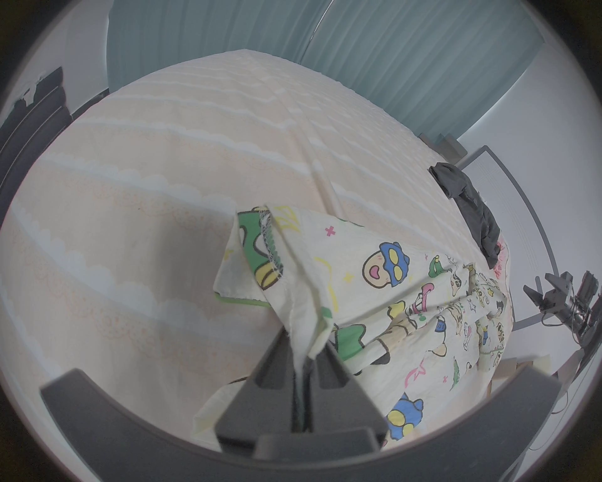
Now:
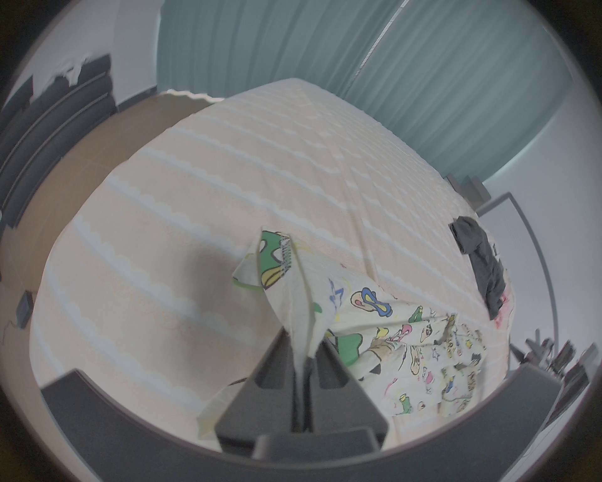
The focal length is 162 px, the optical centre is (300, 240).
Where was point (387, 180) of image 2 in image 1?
[346, 117]
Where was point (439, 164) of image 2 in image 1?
[409, 123]
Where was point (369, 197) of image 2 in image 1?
[322, 123]
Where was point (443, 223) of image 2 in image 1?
[421, 166]
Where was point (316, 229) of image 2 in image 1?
[238, 143]
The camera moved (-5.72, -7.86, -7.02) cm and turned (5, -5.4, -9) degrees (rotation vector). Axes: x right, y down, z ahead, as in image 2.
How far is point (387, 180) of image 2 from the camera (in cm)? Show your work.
Same point in image 1: (346, 117)
Lens distortion: too large to triangulate
Depth by eye ≈ 41.2 cm
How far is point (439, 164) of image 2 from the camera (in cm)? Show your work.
Same point in image 1: (409, 123)
Lens distortion: too large to triangulate
Depth by eye ≈ 116.4 cm
